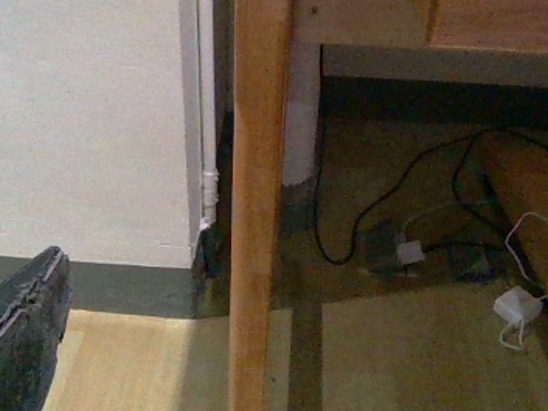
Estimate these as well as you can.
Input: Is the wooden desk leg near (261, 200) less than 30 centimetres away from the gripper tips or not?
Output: No.
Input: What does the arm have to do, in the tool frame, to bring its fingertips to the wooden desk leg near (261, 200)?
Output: 0.7 centimetres left, then 23.4 centimetres down, then 35.4 centimetres forward.
